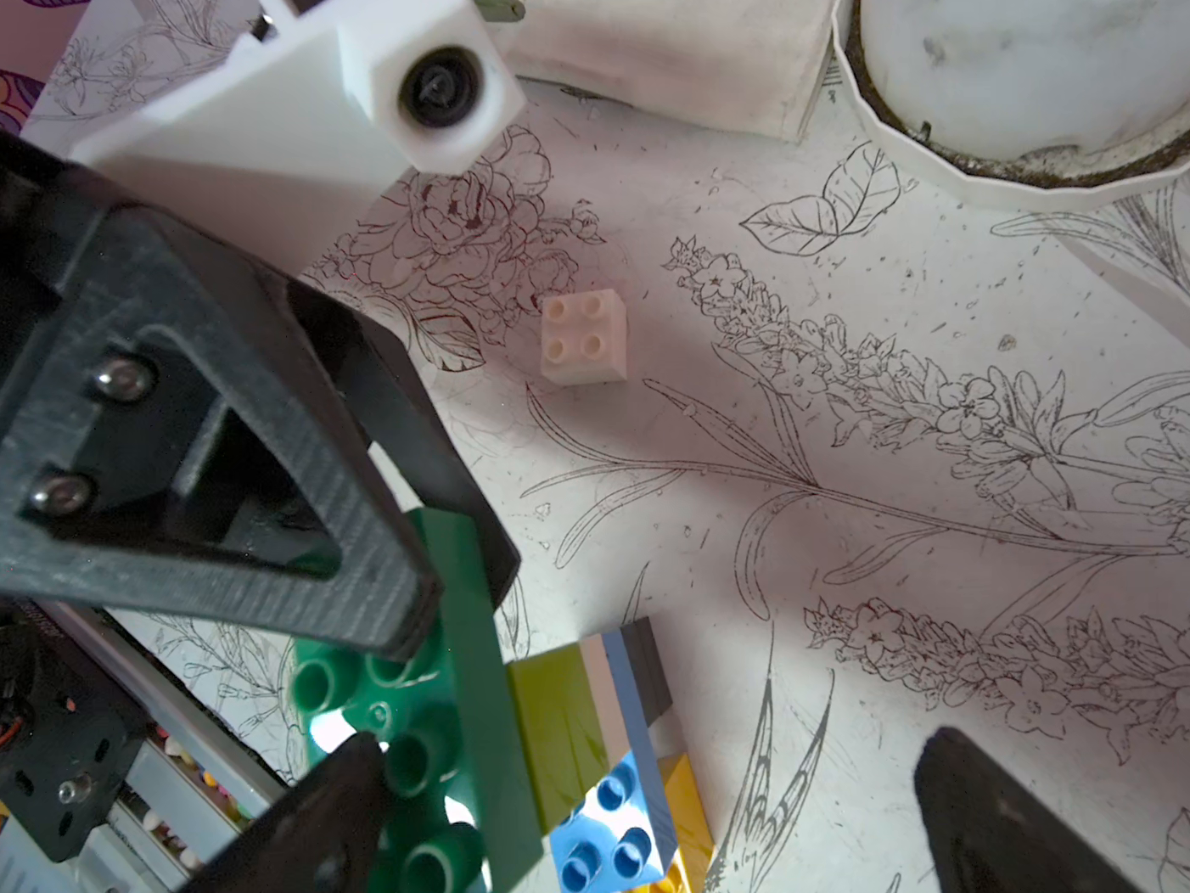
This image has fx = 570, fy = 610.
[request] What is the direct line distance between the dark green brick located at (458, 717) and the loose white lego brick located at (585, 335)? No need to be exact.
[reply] The distance separating the dark green brick located at (458, 717) and the loose white lego brick located at (585, 335) is roughly 163 millimeters.
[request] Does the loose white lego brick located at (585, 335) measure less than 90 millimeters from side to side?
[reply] yes
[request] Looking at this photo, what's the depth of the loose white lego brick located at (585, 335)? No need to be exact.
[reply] The distance between the lens and the loose white lego brick located at (585, 335) is 236 millimeters.
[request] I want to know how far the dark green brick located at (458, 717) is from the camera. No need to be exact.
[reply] From where the picture was taken, the dark green brick located at (458, 717) is about 97 millimeters away.
